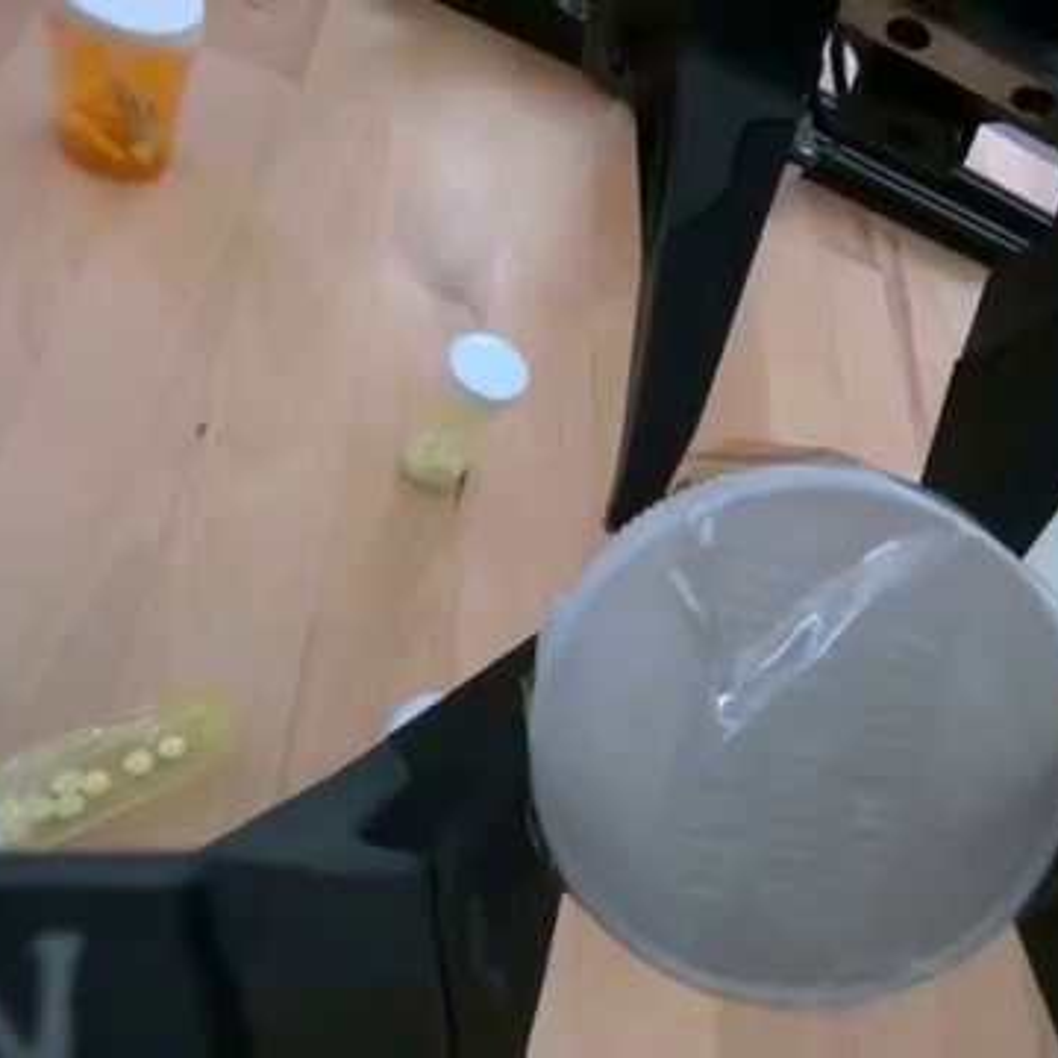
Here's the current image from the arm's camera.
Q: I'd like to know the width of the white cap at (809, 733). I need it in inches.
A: Around 1.8 in
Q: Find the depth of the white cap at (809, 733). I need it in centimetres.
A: Around 7.5 cm
